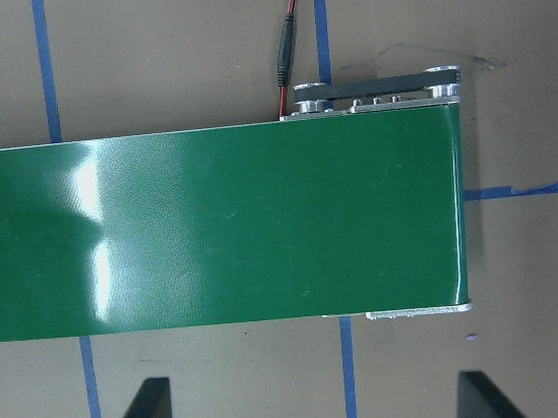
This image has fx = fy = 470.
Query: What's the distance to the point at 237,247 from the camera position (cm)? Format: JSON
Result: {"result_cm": 36.5}
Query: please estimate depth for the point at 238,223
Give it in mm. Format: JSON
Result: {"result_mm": 363}
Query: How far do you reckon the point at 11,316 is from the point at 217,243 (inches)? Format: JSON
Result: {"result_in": 7.0}
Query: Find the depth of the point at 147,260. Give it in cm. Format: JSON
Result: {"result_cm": 37.0}
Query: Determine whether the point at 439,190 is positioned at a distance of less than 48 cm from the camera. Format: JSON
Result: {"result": true}
